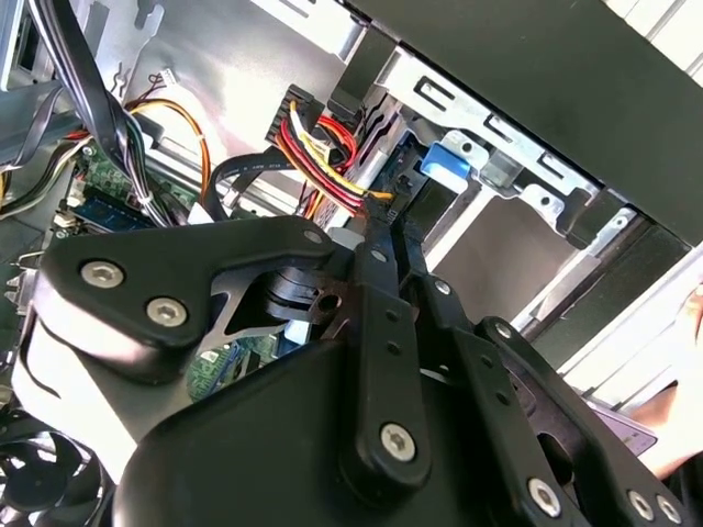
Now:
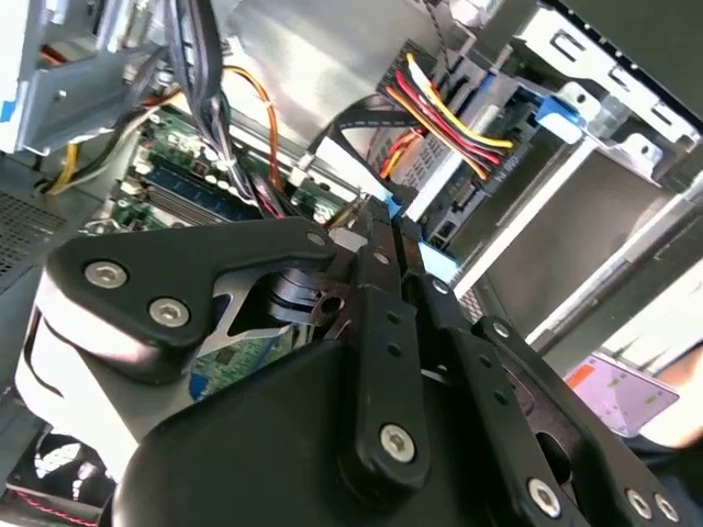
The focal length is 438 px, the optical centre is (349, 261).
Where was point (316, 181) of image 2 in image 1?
[259, 214]
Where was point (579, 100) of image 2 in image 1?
[465, 149]
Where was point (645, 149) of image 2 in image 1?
[545, 201]
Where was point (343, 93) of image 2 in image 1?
hidden
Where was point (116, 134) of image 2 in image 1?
[51, 165]
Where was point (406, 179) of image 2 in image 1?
[320, 220]
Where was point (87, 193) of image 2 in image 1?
[25, 224]
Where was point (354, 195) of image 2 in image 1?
hidden
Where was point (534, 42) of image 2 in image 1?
[397, 90]
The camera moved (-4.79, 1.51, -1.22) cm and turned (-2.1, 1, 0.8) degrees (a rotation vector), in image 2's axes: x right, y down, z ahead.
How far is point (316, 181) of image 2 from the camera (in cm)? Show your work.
In image 1: (259, 214)
Lens distortion: small
Without the rotation = (259, 214) rotated by (2.1, -1, -0.8) degrees = (250, 199)
Shift in x = 250 - 316 = -66 px
Pixels from centre = 250 - 349 = -99 px
Depth = (focal length * move right - pixels from centre * move ahead) / shift = (438 * (-4.79) - (-99) * (-1.22)) / (-66) = (-2098.02 - 120.78) / (-66) = -2218.8 / (-66) = 33.6 cm
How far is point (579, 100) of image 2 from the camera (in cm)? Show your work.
In image 1: (465, 149)
Lens distortion: small
Without the rotation = (465, 149) rotated by (2.1, -1, -0.8) degrees = (456, 131)
Shift in x = 456 - 579 = -123 px
Pixels from centre = 456 - 349 = 107 px
Depth = (focal length * move right - pixels from centre * move ahead) / shift = (438 * (-4.79) - 107 * (-1.22)) / (-123) = (-2098.02 - (-130.54)) / (-123) = -1967.48 / (-123) = 16.0 cm
